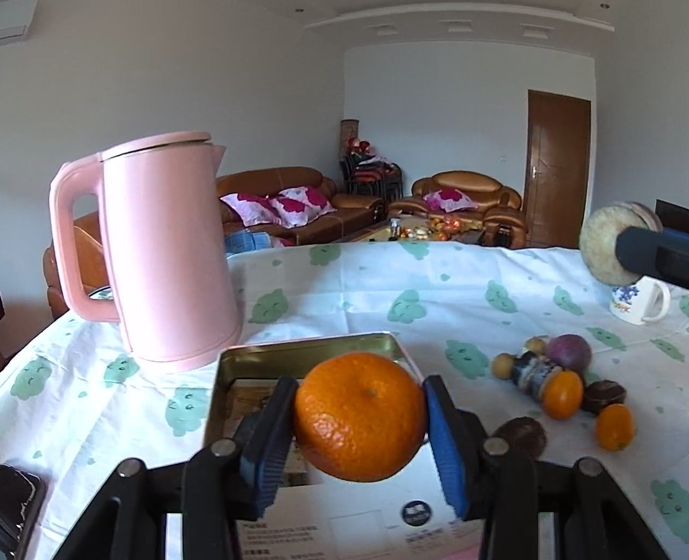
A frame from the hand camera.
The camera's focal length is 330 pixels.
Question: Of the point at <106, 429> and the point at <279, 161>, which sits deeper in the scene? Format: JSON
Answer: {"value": "point at <279, 161>"}

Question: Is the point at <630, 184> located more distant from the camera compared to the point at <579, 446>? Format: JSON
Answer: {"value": true}

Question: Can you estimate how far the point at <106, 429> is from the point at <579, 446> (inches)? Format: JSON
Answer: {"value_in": 15.5}

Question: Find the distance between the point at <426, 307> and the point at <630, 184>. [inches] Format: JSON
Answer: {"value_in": 134.4}

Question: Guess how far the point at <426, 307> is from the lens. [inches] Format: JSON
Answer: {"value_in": 16.4}

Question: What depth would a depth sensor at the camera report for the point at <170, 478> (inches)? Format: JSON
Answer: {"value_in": 2.5}

